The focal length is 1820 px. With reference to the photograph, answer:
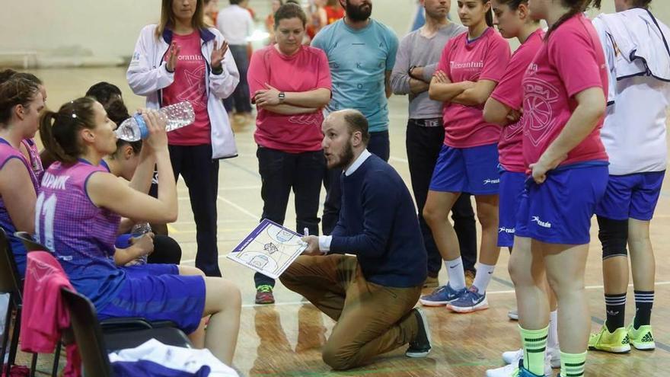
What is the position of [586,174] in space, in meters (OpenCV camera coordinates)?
(0.86, -0.05, 6.27)

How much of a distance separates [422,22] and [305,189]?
18.6 meters

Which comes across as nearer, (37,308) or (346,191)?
(37,308)

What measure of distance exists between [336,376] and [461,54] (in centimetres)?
243

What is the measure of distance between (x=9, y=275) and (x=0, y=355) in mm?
826

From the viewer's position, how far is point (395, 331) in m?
8.10

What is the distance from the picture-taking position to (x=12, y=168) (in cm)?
696

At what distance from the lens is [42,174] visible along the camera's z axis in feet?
26.9

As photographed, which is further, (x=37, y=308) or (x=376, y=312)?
(x=376, y=312)

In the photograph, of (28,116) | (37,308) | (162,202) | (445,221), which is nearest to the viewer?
(37,308)

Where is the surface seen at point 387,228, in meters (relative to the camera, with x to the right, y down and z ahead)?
(0.23, 0.17, 7.89)

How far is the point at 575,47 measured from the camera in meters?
5.99

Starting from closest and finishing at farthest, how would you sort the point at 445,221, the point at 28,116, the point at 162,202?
the point at 162,202
the point at 28,116
the point at 445,221

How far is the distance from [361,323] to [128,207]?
2176 millimetres

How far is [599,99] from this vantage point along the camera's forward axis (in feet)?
19.6

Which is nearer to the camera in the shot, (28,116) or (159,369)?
(159,369)

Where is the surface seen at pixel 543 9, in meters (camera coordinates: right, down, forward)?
(0.71, -0.61, 6.25)

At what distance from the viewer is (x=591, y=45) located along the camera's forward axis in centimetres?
607

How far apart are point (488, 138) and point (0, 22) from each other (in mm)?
29576

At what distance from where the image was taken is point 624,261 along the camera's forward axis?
803 centimetres

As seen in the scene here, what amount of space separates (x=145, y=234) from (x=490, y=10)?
2876mm

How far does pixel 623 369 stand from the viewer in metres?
7.71

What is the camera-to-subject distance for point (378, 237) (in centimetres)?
787
